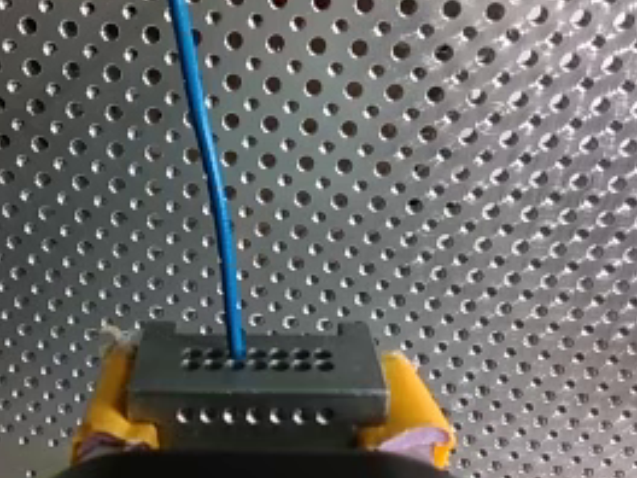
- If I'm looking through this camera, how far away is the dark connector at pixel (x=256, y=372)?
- I'd estimate 12.8 cm.
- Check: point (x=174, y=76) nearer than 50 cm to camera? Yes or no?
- yes
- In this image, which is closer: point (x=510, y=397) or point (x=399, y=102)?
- Point (x=399, y=102) is closest.
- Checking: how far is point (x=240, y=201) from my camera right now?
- The depth is 39.1 cm.
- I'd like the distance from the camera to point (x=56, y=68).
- I'd say 35.5 cm.
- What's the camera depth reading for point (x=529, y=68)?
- 36.4 cm.
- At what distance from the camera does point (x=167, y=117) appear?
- About 36.8 cm from the camera.
